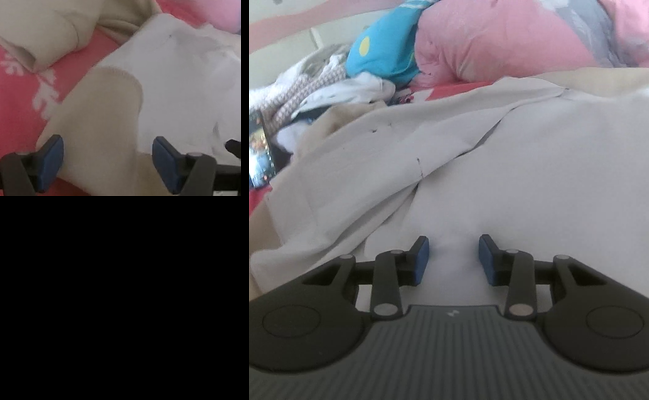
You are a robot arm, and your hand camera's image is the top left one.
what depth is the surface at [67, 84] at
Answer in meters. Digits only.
0.234
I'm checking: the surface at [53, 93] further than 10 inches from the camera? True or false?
false
